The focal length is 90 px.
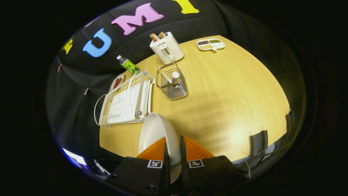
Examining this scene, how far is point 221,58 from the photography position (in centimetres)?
30.8

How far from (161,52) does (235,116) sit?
40.4 centimetres

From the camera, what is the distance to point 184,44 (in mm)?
493

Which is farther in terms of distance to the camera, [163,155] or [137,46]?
[137,46]

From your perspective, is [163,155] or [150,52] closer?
[163,155]

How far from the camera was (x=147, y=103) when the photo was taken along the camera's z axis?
341mm

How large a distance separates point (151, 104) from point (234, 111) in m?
0.298

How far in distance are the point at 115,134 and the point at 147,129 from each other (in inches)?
13.25

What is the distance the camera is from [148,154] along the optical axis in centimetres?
8.3

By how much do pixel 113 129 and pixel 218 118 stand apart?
0.545 m

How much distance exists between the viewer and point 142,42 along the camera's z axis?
0.533 m

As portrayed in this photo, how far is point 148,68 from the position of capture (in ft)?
1.708

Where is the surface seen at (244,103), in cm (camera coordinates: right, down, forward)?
(19.5, 0.5, 20.0)

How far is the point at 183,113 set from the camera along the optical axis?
27.3cm

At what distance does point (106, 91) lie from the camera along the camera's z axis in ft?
3.037

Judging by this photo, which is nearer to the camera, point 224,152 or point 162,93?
point 224,152

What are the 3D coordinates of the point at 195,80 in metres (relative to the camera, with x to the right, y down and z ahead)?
(0.069, -0.090, 0.314)

